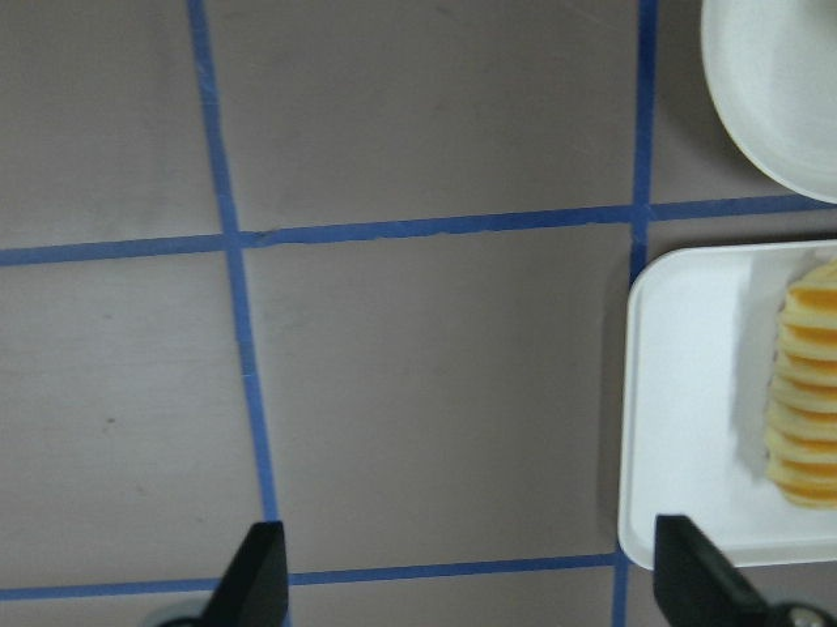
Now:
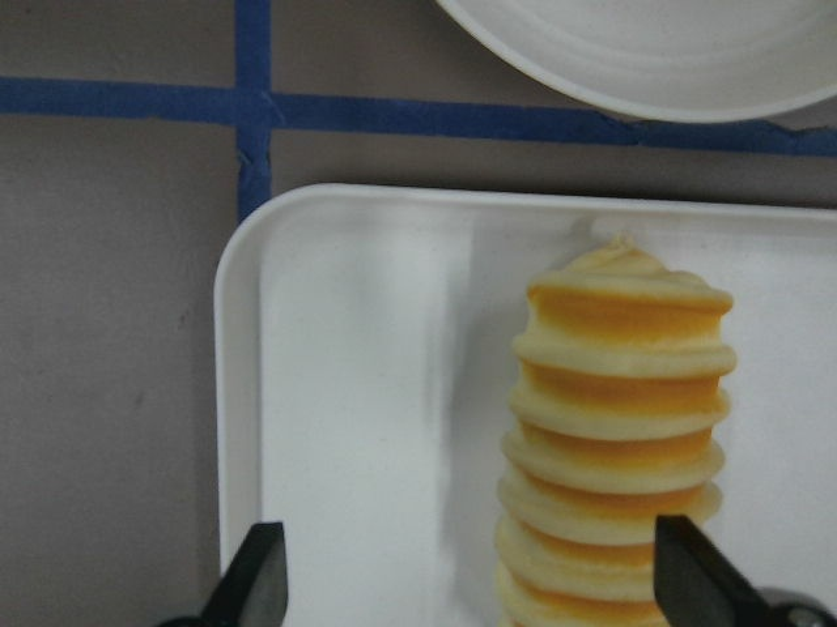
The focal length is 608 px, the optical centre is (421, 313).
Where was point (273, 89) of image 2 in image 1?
[651, 202]
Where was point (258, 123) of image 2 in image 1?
[642, 219]
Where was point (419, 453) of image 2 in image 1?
[720, 378]
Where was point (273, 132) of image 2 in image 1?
[649, 224]
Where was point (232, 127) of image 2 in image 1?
[629, 223]
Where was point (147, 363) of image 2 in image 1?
[580, 344]
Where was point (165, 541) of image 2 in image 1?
[583, 437]
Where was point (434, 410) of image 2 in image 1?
[729, 354]
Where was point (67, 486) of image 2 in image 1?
[535, 411]
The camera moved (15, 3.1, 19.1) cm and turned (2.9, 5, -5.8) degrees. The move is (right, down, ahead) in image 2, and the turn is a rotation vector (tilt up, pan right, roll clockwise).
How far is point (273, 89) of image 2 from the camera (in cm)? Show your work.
In image 1: (651, 202)
Lens distortion: small
Without the rotation = (651, 202) rotated by (-2.9, -5, 5.8) degrees = (599, 256)
Parallax in x = 599 − 273 = 326 px
Pixels from centre = 599 − 421 = 178 px
Depth = (focal length × move right − pixels from centre × move ahead) / parallax = (608 × 15 − 178 × 19.1) / 326 = (9120 − 3399.8) / 326 = 5720.2 / 326 = 17.5 cm
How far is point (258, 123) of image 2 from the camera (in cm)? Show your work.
In image 1: (642, 219)
Lens distortion: small
Without the rotation = (642, 219) rotated by (-2.9, -5, 5.8) degrees = (589, 272)
Parallax in x = 589 − 258 = 331 px
Pixels from centre = 589 − 421 = 168 px
Depth = (focal length × move right − pixels from centre × move ahead) / parallax = (608 × 15 − 168 × 19.1) / 331 = (9120 − 3208.8) / 331 = 5911.2 / 331 = 17.9 cm
